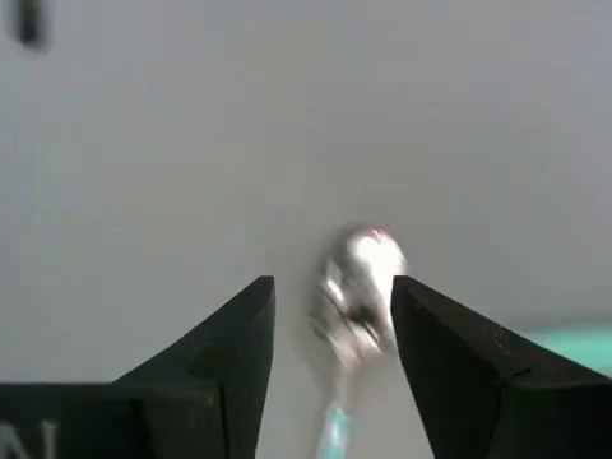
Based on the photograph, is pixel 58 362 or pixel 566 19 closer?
pixel 566 19

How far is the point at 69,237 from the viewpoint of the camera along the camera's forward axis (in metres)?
0.223

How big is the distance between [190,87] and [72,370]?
16.5cm

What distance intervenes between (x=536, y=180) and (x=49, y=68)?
0.255 m

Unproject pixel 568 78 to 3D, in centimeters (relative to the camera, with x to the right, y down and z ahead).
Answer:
(11.2, -6.4, 17.5)

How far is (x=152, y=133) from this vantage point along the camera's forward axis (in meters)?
0.213

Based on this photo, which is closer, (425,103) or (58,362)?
(425,103)

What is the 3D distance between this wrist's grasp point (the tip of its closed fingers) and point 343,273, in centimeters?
8.4

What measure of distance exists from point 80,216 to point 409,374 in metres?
0.197

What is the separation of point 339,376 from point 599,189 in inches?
5.51

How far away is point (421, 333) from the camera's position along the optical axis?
8.9 cm

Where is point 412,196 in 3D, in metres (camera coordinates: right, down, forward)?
(0.048, -0.015, 0.189)

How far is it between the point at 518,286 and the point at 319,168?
103mm

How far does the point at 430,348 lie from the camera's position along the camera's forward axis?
0.276 ft

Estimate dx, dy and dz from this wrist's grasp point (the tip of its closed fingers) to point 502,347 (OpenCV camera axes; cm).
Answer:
(2.3, 0.3, -4.0)

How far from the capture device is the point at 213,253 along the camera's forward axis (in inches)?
8.18

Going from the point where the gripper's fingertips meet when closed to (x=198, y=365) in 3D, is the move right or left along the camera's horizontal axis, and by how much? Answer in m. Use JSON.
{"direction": "left", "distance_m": 0.026}

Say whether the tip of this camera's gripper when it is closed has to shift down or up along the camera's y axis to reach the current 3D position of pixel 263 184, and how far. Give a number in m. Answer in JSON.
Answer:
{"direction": "up", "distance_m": 0.039}

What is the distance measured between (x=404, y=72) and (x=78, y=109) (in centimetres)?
17.2

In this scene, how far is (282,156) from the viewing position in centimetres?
20.0

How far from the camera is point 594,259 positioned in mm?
174

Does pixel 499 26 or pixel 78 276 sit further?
pixel 78 276

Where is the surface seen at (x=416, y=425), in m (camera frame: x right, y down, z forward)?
(0.050, 0.089, 0.189)

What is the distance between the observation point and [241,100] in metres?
0.203

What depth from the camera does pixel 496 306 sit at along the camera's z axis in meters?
0.182
